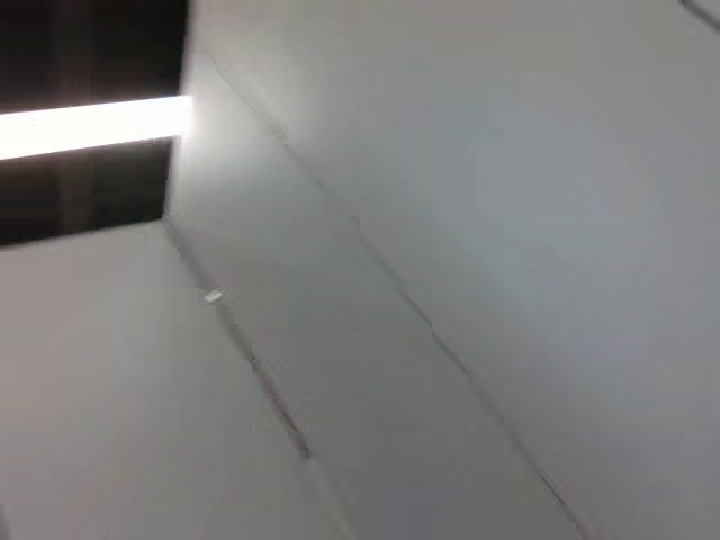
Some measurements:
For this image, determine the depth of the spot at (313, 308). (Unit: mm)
928 millimetres.
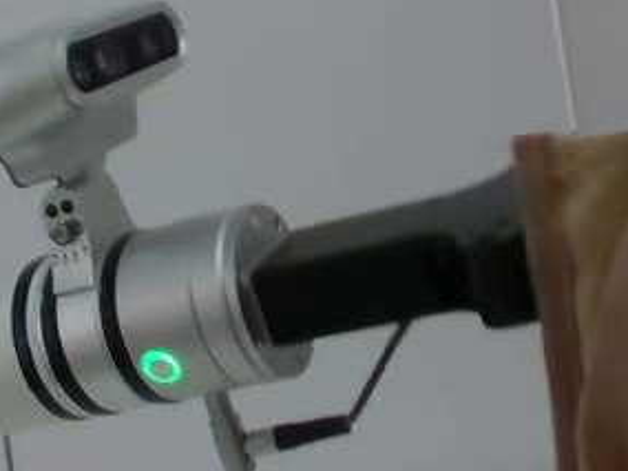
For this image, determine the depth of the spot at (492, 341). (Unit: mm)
887 millimetres.
